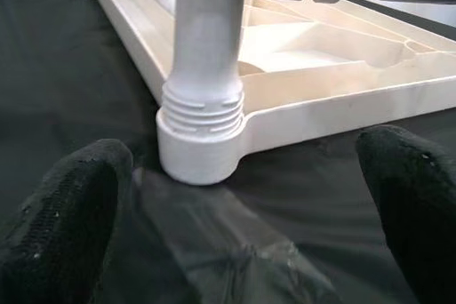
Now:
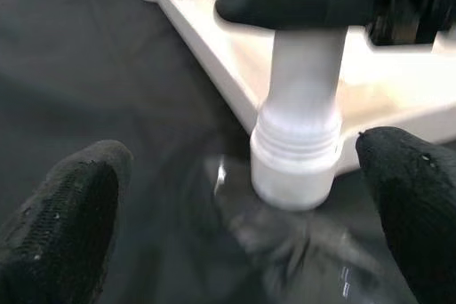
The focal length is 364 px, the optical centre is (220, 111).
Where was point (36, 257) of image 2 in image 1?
on the gripper
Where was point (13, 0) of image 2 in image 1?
out of view
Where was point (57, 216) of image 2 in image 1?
on the gripper
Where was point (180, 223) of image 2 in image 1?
hidden
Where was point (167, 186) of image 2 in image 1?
hidden
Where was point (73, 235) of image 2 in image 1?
on the gripper
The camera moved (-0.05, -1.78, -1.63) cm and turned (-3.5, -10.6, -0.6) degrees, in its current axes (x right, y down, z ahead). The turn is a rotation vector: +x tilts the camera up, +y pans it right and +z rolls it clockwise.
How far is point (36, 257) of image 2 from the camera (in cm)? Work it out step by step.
Match in image 1: it moves with the camera, so can't triangulate
Depth by eye ≈ 5.8 cm
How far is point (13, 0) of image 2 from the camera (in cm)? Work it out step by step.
Match in image 1: out of view, so can't triangulate
Depth by eye ≈ 58.6 cm
